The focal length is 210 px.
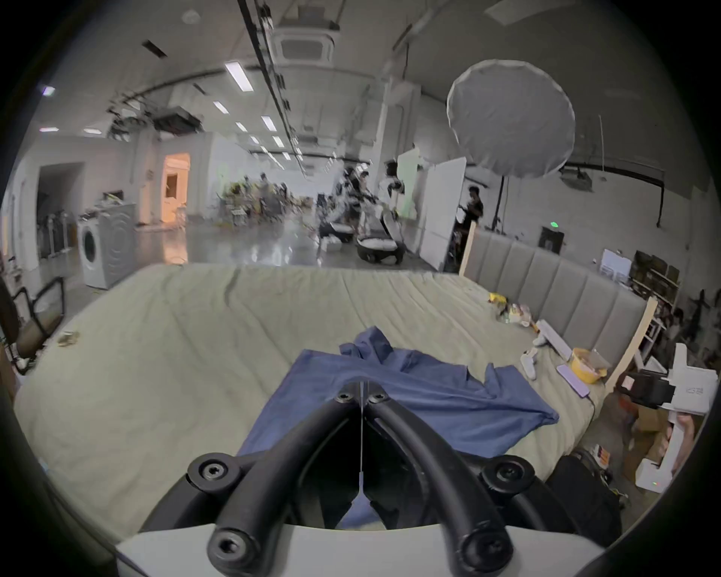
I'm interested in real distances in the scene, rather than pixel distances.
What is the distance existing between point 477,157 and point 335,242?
2654 millimetres

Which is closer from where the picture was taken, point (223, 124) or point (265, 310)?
point (265, 310)

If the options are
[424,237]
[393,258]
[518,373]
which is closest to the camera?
[518,373]

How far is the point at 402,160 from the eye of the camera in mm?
4067

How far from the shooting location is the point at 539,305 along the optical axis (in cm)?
79.2

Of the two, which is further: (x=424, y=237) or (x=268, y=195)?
(x=268, y=195)

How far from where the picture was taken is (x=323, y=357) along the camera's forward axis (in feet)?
1.533

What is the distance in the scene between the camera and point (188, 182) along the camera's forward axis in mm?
4612

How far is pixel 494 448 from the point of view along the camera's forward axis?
276mm

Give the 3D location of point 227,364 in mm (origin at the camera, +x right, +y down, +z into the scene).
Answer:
(-286, 162, 385)

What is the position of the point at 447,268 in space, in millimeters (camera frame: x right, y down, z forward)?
(1380, -335, 3218)

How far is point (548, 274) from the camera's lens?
74.5cm

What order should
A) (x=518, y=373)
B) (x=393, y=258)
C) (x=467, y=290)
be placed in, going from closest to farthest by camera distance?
(x=518, y=373), (x=467, y=290), (x=393, y=258)

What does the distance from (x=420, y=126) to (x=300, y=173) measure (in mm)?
4027

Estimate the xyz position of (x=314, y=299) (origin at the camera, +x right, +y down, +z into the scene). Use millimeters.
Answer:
(-164, 35, 747)

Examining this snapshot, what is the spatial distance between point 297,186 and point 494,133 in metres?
6.218

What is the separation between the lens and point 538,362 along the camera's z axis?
0.538 meters

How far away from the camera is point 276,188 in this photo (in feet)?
18.860

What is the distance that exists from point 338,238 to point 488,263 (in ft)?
9.953

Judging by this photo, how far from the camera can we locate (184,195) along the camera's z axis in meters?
4.686

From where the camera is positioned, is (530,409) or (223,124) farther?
(223,124)

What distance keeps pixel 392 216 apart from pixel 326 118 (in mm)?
5711

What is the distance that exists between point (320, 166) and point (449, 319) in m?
7.005
